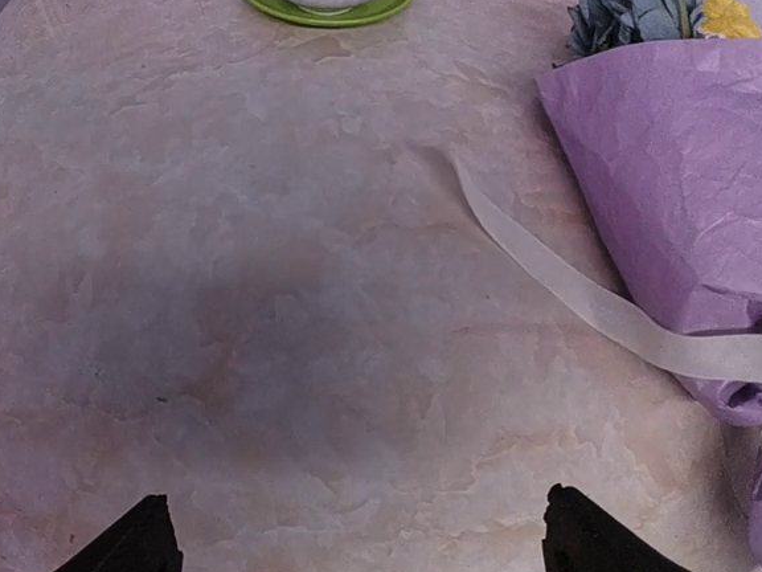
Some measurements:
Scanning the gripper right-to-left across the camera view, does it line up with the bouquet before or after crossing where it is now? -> before
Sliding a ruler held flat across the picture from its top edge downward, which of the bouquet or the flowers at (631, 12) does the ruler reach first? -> the flowers
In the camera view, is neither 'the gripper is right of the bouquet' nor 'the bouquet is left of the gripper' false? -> no
